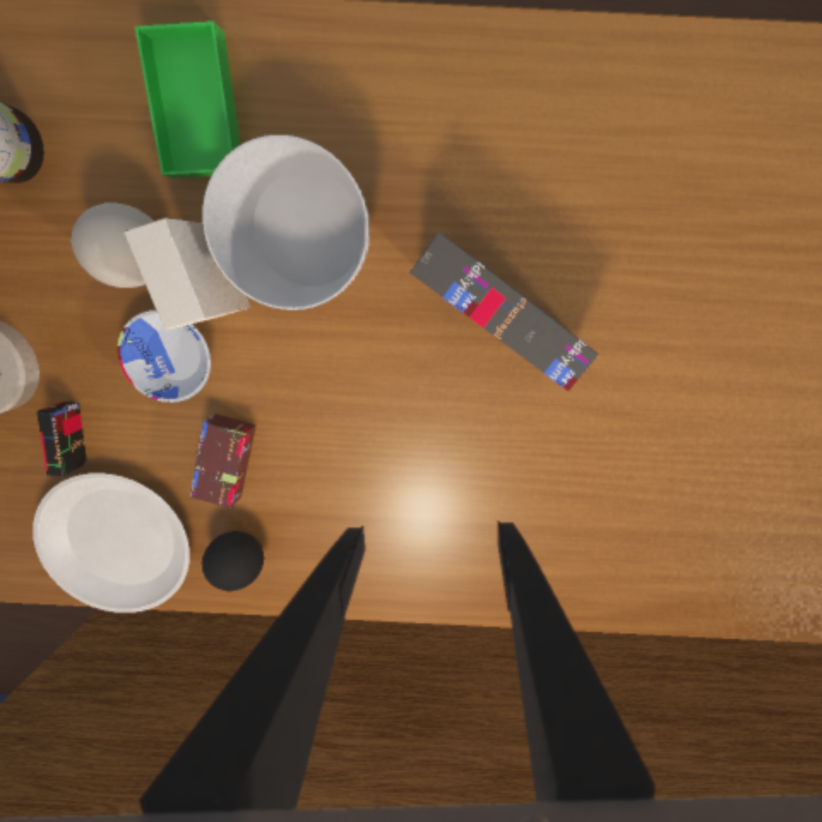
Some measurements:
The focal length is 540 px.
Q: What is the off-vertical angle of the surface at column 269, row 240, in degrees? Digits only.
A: 90
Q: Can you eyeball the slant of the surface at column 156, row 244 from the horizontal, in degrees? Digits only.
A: 0
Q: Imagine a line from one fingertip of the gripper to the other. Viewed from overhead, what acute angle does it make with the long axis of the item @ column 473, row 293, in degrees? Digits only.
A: 39
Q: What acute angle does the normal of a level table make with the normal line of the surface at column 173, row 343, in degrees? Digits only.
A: 0
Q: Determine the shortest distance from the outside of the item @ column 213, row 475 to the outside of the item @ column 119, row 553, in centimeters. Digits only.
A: 3
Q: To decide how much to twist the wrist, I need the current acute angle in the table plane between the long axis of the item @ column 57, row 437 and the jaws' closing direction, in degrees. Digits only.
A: 84
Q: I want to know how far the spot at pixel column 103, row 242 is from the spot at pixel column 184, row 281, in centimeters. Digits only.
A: 8
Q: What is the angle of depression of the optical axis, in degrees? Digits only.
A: 73
